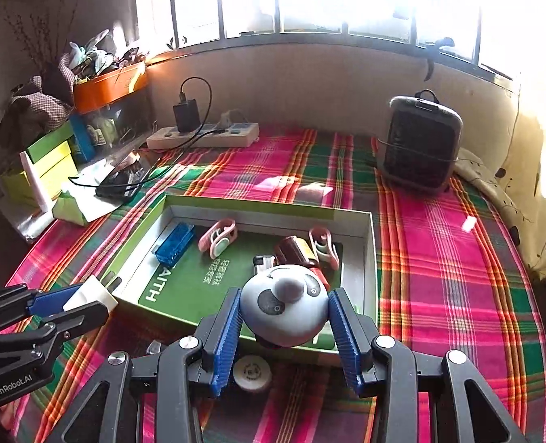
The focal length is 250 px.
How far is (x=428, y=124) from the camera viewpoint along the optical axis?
0.261m

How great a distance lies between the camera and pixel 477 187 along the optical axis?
12.94 inches

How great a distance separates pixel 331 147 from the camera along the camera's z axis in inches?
17.42

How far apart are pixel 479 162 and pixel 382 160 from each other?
0.265 metres

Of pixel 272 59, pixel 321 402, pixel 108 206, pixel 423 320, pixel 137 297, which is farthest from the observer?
pixel 272 59

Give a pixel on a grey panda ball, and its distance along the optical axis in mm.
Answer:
[283,305], 104 mm

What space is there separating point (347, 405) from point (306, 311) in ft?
0.341

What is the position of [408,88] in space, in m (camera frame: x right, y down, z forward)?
(0.263, -0.267, 0.387)

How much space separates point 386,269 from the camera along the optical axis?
22.6 centimetres

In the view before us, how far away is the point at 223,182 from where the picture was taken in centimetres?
36.0

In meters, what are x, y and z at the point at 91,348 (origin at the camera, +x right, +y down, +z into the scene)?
(-0.178, 0.120, 0.170)

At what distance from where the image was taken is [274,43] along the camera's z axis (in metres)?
0.429

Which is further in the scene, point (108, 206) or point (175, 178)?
point (175, 178)

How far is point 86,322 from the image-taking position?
117 mm

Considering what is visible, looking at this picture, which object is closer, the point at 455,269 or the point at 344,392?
the point at 344,392

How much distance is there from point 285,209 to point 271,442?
0.214m

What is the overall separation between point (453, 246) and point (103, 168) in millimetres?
561

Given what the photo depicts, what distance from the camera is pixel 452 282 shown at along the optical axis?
204mm
